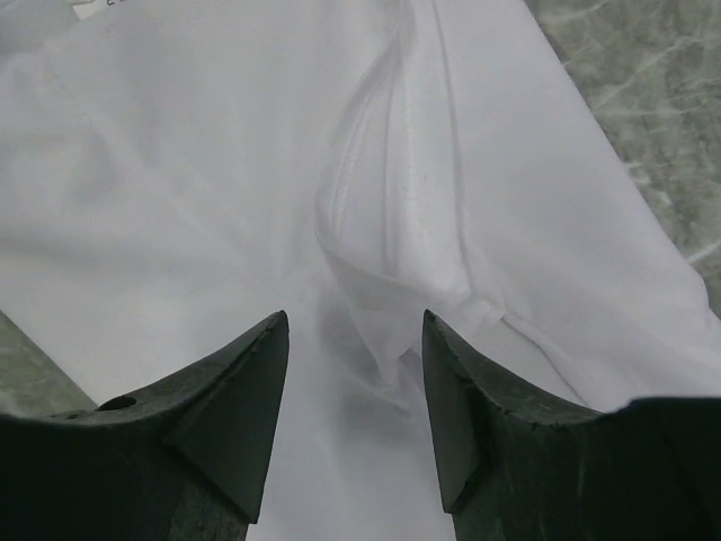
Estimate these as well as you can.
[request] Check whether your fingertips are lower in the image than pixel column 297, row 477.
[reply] no
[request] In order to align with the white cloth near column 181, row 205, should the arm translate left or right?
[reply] left
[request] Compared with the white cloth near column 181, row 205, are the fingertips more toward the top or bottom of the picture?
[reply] bottom
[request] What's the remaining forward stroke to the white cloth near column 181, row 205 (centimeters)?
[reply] 5.3
